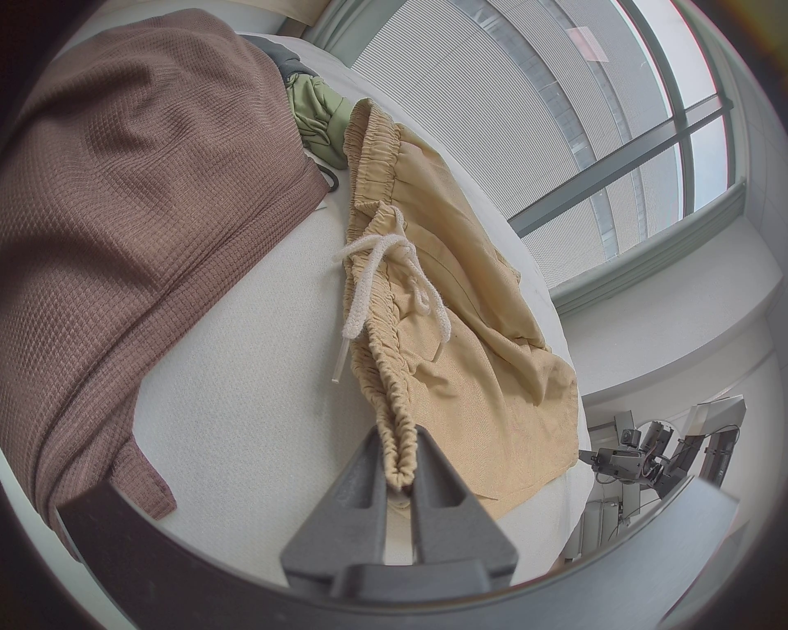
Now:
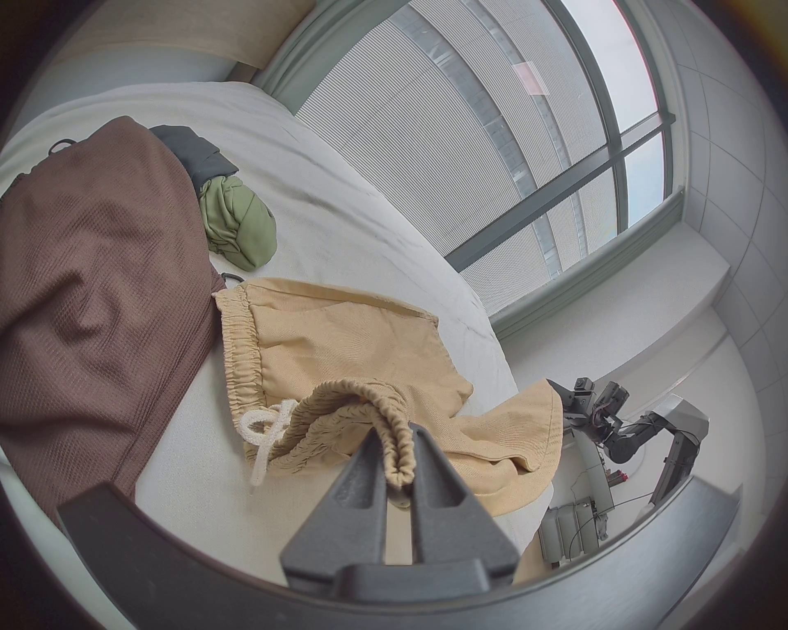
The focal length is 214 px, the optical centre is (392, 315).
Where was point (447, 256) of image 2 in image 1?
[508, 220]
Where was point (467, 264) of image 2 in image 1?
[524, 233]
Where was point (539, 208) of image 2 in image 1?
[597, 182]
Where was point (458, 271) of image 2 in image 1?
[519, 236]
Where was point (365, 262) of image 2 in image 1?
hidden
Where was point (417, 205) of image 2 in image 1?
[475, 167]
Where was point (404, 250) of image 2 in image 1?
[470, 203]
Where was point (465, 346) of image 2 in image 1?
[530, 310]
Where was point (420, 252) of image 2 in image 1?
[483, 212]
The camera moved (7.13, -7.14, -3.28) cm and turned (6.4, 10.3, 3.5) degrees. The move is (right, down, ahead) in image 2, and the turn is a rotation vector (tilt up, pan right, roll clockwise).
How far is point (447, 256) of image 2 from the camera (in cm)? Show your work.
In image 1: (508, 220)
Lens distortion: too large to triangulate
Depth ≈ 138.5 cm
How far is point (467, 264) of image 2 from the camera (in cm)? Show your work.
In image 1: (524, 233)
Lens distortion: too large to triangulate
Depth ≈ 134.3 cm
